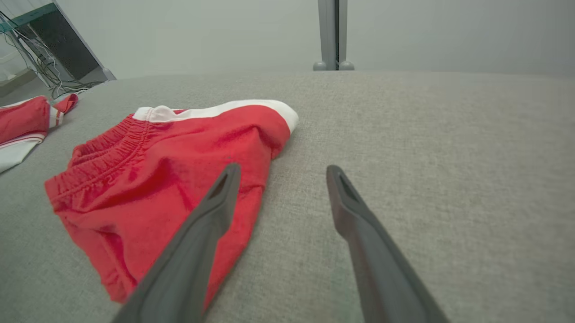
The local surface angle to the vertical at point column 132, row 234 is 77 deg.
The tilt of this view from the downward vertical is 43 deg.
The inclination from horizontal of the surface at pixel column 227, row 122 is 13 deg.
